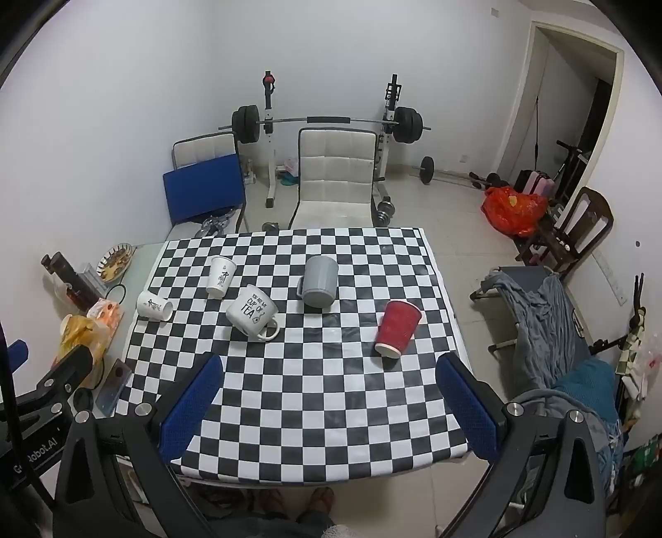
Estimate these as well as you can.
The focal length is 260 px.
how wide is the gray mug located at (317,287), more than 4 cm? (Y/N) Y
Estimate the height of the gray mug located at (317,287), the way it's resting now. around 7.9 cm
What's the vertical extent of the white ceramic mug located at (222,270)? around 6.8 cm
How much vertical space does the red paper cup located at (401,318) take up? around 8.3 cm
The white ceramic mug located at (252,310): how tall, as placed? around 9.4 cm
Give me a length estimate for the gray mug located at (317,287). around 12.7 cm
